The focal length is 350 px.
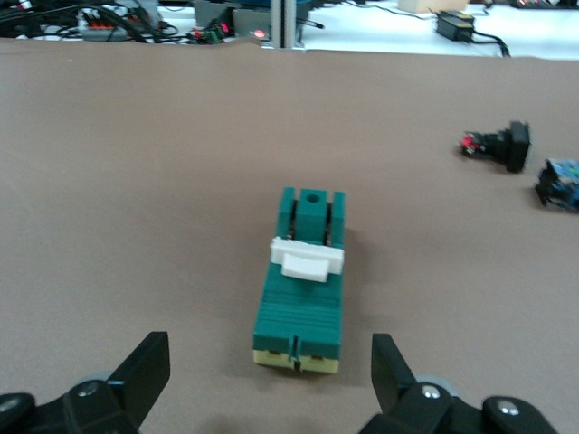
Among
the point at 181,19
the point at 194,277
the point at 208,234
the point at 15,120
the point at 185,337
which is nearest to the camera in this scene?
the point at 185,337

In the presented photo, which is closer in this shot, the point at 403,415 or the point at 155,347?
the point at 403,415

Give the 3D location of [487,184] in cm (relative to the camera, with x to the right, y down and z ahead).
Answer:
(18.1, -3.3, 32.3)

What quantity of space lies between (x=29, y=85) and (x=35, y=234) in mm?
360

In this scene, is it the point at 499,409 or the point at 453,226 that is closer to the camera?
the point at 499,409

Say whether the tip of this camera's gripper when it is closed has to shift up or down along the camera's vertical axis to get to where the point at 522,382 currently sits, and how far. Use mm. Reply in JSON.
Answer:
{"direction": "down", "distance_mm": 22}

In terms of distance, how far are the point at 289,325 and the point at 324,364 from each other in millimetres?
29

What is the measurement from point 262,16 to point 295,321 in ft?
2.349

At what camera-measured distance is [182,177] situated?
0.321 m

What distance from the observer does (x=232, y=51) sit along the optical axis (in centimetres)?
64.3

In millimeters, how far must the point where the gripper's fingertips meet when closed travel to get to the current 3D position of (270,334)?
8

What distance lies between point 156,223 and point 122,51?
20.54 inches

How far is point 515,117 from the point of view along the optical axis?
44.1 centimetres

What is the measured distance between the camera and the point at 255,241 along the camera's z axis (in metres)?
0.258

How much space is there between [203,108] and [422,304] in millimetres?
352

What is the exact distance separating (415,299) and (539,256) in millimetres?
109

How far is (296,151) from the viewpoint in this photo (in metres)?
0.363

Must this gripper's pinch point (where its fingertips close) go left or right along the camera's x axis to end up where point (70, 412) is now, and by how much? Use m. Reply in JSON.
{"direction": "left", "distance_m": 0.052}

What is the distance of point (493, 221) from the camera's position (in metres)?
0.282

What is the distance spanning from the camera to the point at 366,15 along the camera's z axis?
0.996 meters

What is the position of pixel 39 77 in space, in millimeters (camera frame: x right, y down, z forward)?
(-376, -214, 516)

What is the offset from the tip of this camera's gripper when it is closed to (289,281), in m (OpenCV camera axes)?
(0.009, -0.029, 0.026)

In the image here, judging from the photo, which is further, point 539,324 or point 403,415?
point 539,324

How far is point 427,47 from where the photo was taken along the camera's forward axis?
29.43 inches

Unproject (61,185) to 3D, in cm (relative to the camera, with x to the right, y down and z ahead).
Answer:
(-20.3, -3.1, 30.6)

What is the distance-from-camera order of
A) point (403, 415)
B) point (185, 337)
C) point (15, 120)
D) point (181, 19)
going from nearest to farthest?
1. point (403, 415)
2. point (185, 337)
3. point (15, 120)
4. point (181, 19)

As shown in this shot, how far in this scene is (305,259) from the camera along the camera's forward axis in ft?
0.593
